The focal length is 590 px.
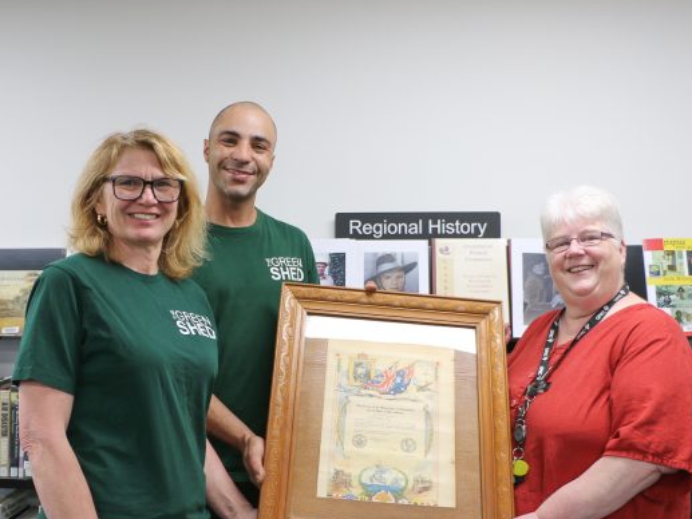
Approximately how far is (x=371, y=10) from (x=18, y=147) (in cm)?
170

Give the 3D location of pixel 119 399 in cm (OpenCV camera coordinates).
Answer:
(-46, 28, 119)

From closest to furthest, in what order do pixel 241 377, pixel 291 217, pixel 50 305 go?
pixel 50 305 < pixel 241 377 < pixel 291 217

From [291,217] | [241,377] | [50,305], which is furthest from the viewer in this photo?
[291,217]

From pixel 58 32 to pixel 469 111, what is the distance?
1866 millimetres

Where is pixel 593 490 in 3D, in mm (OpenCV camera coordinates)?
(525, 491, 1274)

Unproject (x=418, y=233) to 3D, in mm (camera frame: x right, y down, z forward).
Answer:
(305, -111, 2539)

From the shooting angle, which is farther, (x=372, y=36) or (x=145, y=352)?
(x=372, y=36)

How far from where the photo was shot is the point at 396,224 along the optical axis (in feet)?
8.34

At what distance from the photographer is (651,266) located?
2.40 metres

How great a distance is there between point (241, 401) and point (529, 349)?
78cm

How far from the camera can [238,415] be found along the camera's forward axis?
155 centimetres

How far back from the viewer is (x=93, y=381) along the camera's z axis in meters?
1.18

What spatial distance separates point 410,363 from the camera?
1.47 meters

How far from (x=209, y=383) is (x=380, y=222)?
1.36 meters

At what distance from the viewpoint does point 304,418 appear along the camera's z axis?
4.65 feet

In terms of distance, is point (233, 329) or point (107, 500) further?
point (233, 329)

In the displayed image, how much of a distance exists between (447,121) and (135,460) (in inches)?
77.0

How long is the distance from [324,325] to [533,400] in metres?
0.53

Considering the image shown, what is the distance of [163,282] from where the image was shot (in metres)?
1.35

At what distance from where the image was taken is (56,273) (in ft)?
3.83

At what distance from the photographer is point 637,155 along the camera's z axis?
2645mm

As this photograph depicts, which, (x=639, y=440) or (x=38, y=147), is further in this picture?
(x=38, y=147)
